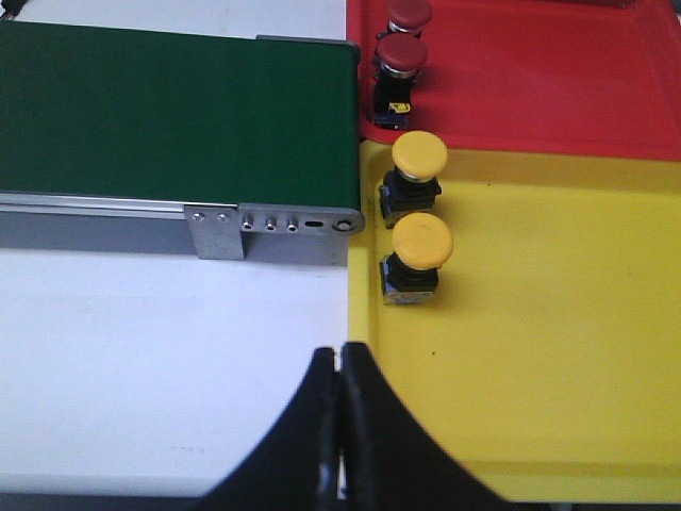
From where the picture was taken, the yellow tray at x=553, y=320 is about 0.38 m away.
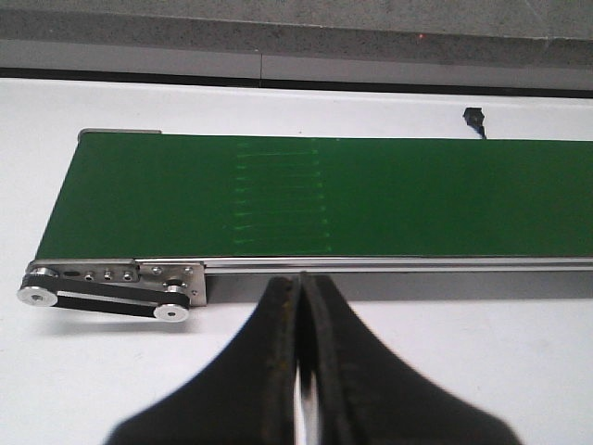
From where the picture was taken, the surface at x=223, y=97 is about 0.61 m away.
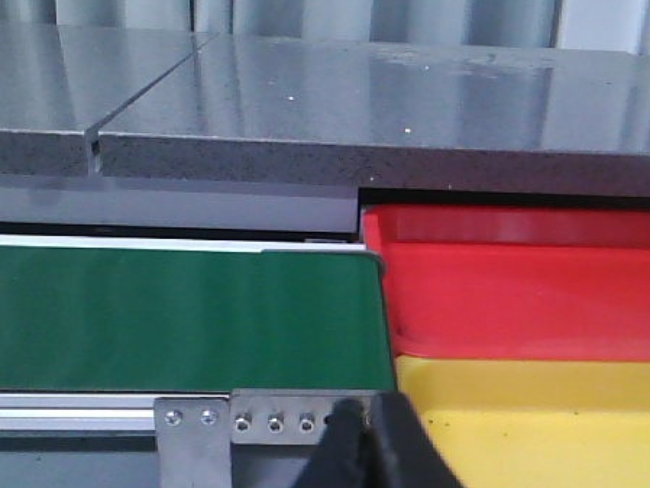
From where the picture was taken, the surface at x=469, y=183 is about 0.61 m away.
